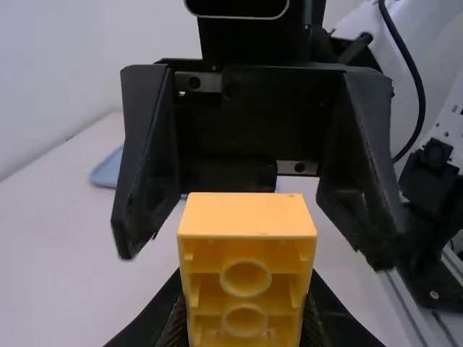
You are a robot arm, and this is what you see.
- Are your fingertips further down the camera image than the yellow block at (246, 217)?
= yes
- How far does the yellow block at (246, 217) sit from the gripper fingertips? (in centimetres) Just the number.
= 3.6
